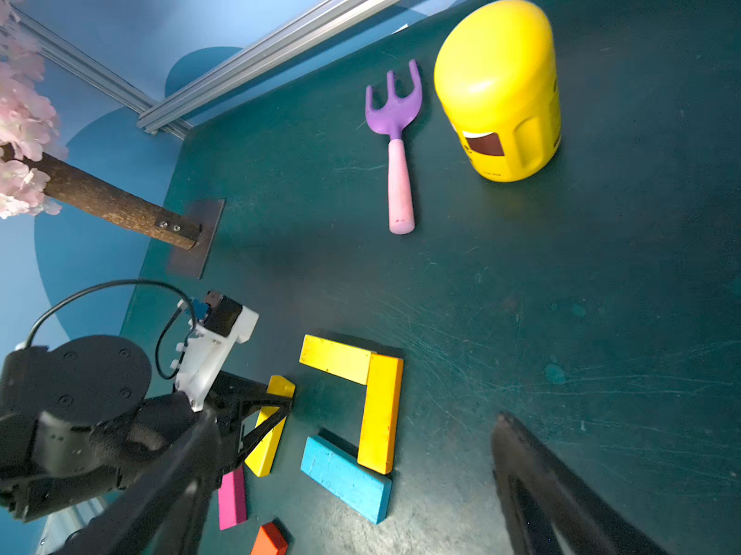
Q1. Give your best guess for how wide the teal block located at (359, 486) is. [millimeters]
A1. Approx. 34 millimeters.

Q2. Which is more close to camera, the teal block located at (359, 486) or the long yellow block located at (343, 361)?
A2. The teal block.

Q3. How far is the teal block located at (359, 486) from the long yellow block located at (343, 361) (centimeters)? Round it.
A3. Approx. 10 centimeters.

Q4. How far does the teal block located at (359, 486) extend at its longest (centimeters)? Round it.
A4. Approx. 9 centimeters.

